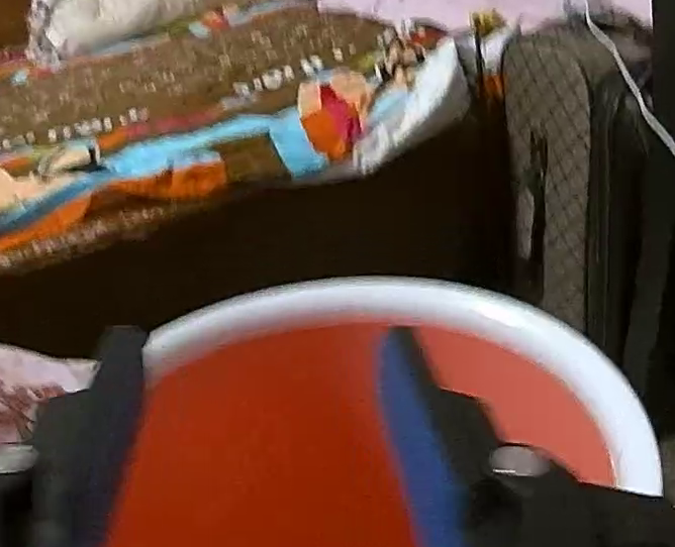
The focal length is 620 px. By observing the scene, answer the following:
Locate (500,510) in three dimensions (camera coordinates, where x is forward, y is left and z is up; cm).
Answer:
(8.0, -2.3, -3.3)

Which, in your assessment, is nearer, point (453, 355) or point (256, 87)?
point (453, 355)

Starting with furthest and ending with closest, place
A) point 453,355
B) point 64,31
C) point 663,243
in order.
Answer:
point 64,31
point 663,243
point 453,355

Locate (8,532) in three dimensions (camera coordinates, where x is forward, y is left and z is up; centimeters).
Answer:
(6.4, 3.8, -3.3)

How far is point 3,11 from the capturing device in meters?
2.020

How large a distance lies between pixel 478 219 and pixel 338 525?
19.46 inches

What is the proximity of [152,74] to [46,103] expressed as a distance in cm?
25.5

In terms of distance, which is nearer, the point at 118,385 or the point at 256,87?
the point at 118,385

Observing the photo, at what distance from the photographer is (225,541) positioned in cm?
37.5

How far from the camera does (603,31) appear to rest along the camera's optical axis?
2.172 ft

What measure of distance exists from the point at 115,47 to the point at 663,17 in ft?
5.328

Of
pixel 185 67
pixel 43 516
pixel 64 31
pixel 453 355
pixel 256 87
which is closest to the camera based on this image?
pixel 43 516

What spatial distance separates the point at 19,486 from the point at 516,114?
768 millimetres

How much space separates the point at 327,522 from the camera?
1.426 ft

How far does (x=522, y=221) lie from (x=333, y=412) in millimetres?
507

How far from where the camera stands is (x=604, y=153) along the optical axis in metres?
0.635

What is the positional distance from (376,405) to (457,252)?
18.84 inches

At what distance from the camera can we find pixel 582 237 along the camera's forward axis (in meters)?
0.713

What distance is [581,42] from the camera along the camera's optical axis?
0.645 meters

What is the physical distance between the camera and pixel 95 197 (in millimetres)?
657

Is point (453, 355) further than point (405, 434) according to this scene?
Yes

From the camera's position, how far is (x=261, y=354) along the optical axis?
35.8 centimetres

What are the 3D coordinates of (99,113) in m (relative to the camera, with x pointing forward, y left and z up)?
(1.102, 0.454, 0.302)
